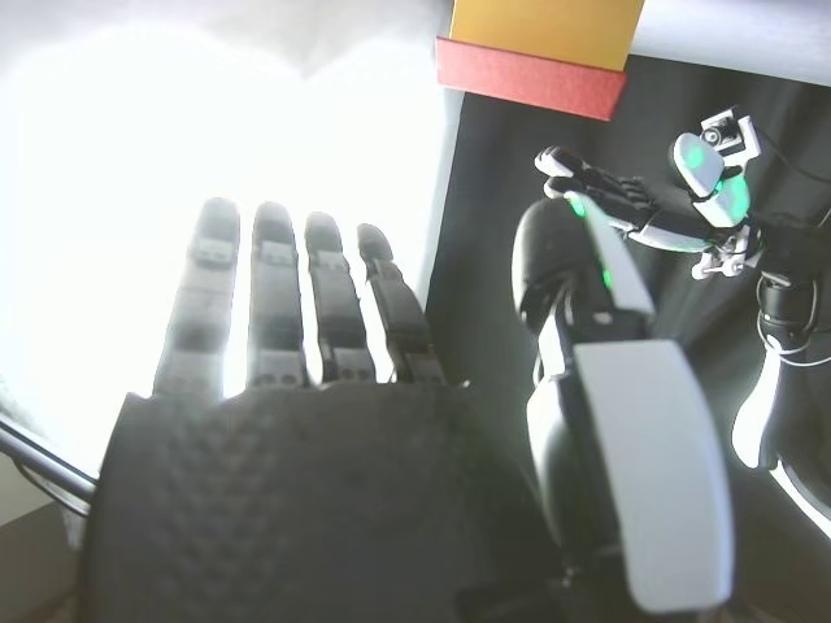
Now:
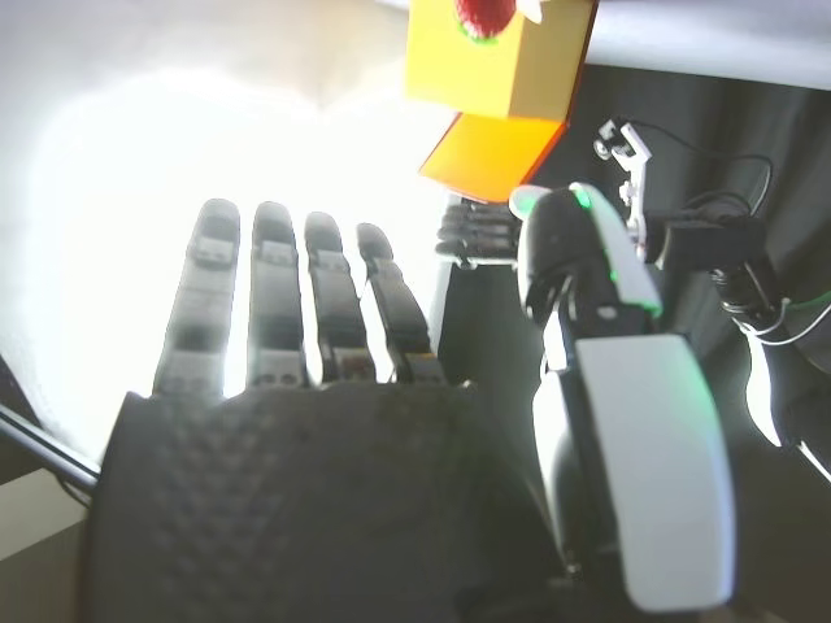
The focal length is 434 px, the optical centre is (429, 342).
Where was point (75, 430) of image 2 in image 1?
[36, 412]
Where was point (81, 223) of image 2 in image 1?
[40, 188]
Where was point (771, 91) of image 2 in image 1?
[763, 85]
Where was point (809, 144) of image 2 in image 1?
[798, 140]
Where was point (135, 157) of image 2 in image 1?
[102, 118]
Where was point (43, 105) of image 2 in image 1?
out of view
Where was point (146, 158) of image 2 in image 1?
[114, 120]
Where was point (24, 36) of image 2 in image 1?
out of view
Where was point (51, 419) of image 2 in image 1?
[8, 401]
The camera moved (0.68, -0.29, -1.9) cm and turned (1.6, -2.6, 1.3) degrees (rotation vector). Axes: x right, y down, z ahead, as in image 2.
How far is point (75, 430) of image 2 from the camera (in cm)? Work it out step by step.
In image 1: (36, 412)
Lens distortion: too large to triangulate
Depth by eye: about 50.8 cm
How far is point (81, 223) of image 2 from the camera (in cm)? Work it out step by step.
In image 1: (40, 188)
Lens distortion: too large to triangulate
Depth by eye: about 41.6 cm
